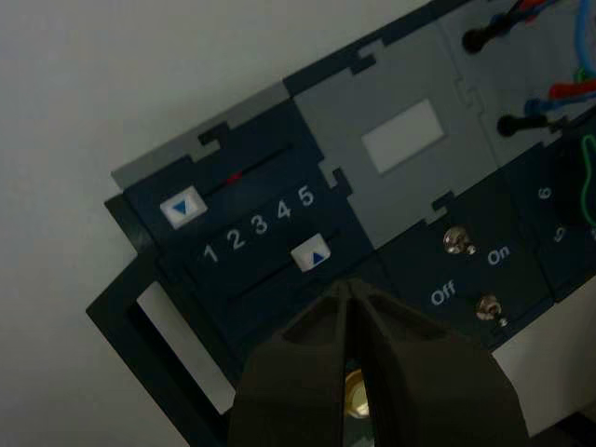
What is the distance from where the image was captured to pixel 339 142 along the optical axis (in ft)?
0.743

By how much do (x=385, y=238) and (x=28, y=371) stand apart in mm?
256

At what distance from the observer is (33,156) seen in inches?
10.60

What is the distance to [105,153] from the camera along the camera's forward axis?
0.910 feet

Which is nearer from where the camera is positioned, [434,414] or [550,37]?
[434,414]

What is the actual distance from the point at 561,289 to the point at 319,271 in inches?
7.05

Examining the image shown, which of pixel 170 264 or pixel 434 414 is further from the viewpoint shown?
pixel 170 264

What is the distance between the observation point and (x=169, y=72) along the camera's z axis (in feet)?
0.911

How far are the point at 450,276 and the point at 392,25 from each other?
0.507 ft

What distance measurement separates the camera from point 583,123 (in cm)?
25.9

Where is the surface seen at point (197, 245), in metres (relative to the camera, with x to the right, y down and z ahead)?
(-0.052, 0.012, 0.215)

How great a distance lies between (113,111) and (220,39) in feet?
0.284

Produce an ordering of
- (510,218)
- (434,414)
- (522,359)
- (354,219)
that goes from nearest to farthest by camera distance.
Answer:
(434,414) < (354,219) < (510,218) < (522,359)

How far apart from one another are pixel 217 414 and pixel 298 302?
86 millimetres

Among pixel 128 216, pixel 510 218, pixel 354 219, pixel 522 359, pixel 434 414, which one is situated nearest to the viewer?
pixel 434 414

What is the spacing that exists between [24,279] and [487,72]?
0.327 m

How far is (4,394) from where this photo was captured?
0.281 metres

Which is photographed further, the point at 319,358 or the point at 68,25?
the point at 68,25

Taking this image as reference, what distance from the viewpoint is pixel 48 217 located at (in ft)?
0.903

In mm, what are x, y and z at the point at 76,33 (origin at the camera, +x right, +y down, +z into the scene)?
(-139, -120, 261)

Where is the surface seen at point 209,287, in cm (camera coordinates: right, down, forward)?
(-4.7, 3.4, 21.9)

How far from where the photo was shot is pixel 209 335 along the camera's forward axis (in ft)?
0.726

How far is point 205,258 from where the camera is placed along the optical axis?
0.216 m
